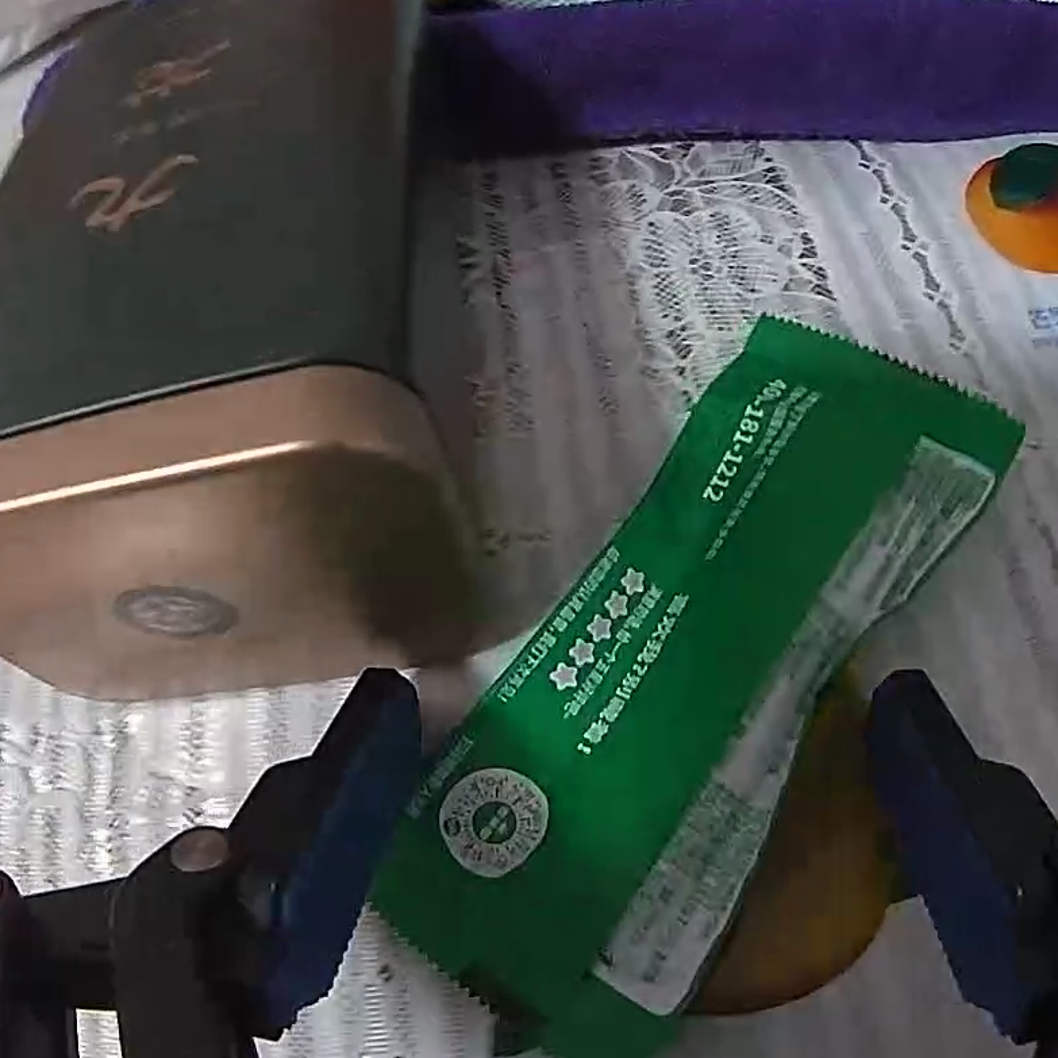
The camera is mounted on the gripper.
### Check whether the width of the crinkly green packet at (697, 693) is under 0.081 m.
Yes.

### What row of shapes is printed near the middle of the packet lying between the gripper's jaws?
A row of five pale stars is printed on it.

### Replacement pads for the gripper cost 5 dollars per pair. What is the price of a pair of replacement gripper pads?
5 dollars per pair

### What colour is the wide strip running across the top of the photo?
Dark purple

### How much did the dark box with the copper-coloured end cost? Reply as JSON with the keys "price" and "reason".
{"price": null, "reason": "The photo doesn't show what the box cost, so I can't tell."}

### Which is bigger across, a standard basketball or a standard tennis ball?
A standard basketball is bigger across than a tennis ball.

